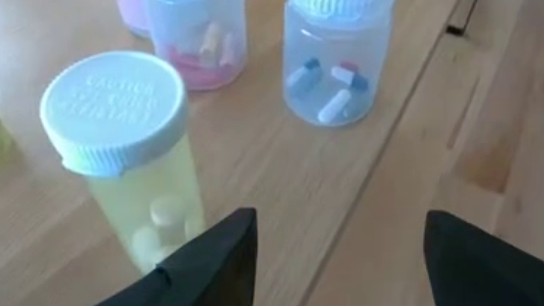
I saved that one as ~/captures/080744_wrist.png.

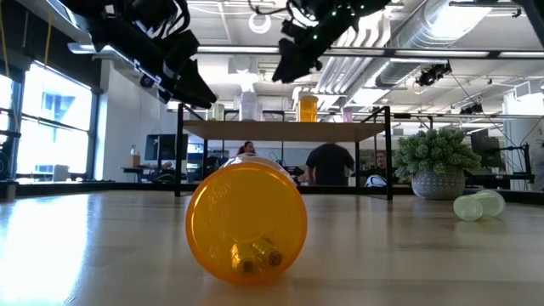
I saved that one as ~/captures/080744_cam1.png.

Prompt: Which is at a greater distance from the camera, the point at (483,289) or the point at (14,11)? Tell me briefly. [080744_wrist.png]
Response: The point at (14,11) is farther.

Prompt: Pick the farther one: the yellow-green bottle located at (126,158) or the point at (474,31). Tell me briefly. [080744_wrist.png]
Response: The point at (474,31) lies farther out.

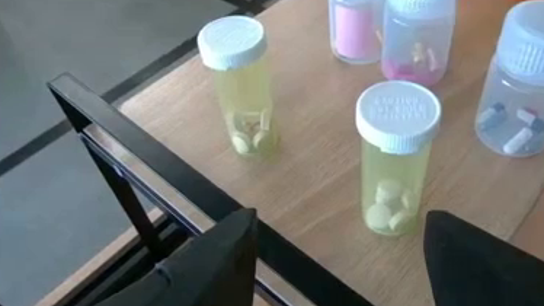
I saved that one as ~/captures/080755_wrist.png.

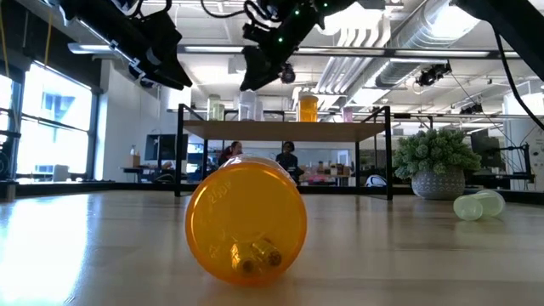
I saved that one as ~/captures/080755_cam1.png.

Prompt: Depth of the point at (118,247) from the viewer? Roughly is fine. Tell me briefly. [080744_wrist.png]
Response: It's roughly 140 millimetres from the lens.

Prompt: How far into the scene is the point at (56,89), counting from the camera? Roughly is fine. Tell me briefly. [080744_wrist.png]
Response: The depth is 93 millimetres.

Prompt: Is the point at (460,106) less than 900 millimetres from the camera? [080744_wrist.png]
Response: yes

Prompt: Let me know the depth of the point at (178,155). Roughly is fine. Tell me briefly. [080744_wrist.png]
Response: About 99 millimetres.

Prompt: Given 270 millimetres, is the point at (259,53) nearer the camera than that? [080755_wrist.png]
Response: yes

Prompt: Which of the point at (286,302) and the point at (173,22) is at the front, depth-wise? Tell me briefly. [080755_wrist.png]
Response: The nearer one is the point at (286,302).

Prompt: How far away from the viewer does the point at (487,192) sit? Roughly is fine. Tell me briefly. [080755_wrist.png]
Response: 192 millimetres from the camera.

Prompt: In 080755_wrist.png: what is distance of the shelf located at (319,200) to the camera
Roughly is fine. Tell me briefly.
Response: About 203 millimetres from the camera.

